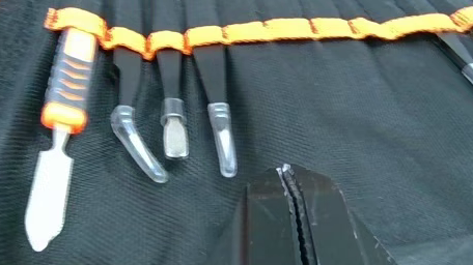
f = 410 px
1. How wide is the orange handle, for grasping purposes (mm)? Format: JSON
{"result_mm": 10}
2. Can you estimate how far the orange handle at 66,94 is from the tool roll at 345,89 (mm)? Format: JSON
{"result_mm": 82}
